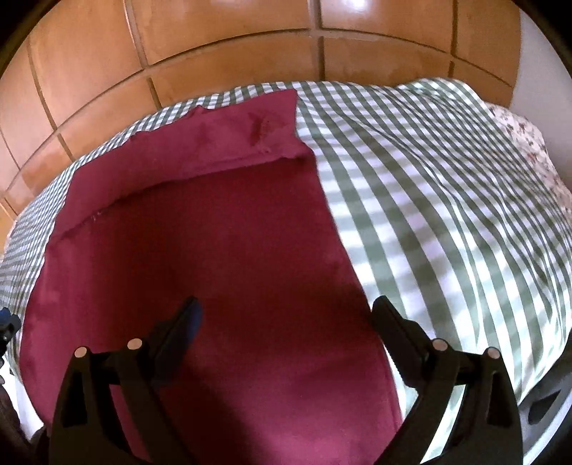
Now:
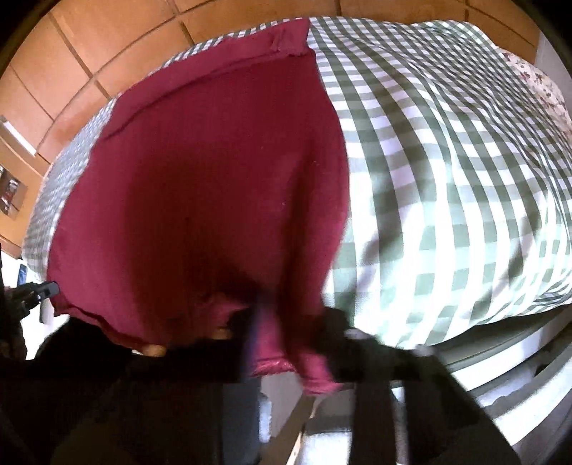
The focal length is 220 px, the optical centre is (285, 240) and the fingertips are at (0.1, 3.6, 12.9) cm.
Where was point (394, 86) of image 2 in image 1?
[407, 204]
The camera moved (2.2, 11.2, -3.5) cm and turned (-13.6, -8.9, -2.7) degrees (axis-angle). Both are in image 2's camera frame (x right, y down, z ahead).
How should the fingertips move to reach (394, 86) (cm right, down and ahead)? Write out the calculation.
Match in image 1: (407, 204)
Lens distortion: too large to triangulate
Depth by eye ≈ 15.0 cm
Right of the camera ≈ 10.3 cm
Down from the camera ≈ -14.5 cm
Offset = (right, down, depth) − fingertips = (10.3, -14.5, 15.0) − (0.1, 3.6, 12.9) = (10.2, -18.1, 2.1) cm
Between the fingers? no
